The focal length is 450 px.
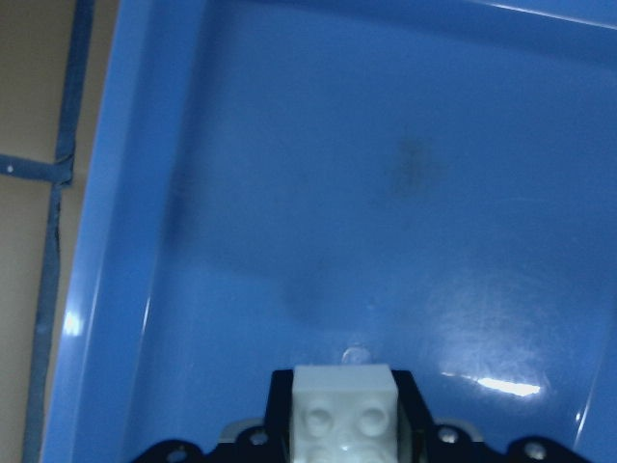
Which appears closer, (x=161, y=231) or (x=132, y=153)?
(x=132, y=153)

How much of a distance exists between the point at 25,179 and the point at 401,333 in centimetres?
20.5

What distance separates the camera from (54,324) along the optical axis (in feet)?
0.77

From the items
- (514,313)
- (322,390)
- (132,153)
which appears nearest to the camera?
(322,390)

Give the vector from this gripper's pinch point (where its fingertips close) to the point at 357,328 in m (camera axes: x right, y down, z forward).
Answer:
(0.010, -0.011, 0.058)

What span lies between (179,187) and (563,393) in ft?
0.69

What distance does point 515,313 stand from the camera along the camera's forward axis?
8.37 inches

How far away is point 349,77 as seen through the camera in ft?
0.69

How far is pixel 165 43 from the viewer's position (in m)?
0.20

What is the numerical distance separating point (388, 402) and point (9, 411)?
21.8cm

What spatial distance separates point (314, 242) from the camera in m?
0.22

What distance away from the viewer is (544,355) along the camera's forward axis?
0.699 ft

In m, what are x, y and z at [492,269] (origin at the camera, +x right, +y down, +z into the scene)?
(0.086, 0.017, 0.212)

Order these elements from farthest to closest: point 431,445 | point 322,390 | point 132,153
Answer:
point 132,153, point 322,390, point 431,445

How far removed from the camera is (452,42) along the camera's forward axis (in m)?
0.20

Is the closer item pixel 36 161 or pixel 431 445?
pixel 431 445

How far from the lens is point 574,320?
21.1 cm

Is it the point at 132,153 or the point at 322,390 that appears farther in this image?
the point at 132,153

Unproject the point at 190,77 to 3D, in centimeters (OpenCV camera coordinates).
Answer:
(-5.7, -7.4, 21.3)

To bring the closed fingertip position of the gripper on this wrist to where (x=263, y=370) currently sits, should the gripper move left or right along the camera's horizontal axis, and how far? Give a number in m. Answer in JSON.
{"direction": "left", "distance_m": 0.036}

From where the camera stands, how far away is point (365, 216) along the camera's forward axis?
0.21 meters

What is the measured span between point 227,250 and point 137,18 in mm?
108

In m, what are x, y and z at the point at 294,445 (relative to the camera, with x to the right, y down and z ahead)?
(-0.005, 0.064, 0.136)

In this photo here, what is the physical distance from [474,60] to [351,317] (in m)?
0.13

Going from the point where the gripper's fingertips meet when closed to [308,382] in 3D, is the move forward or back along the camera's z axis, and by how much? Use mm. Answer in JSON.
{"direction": "back", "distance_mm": 20}

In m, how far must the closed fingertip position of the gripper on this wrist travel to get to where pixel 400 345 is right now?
0.07

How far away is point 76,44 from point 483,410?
26.8 centimetres
